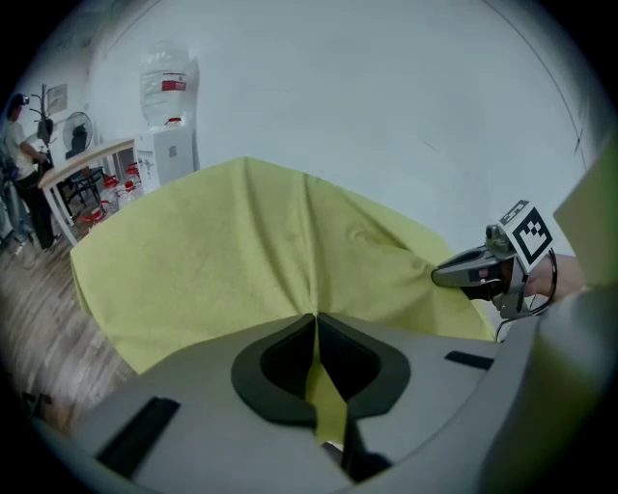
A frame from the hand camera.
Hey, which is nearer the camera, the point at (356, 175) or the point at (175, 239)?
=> The point at (175, 239)
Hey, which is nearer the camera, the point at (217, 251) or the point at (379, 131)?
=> The point at (217, 251)
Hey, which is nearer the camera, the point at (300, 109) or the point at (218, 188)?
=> The point at (218, 188)
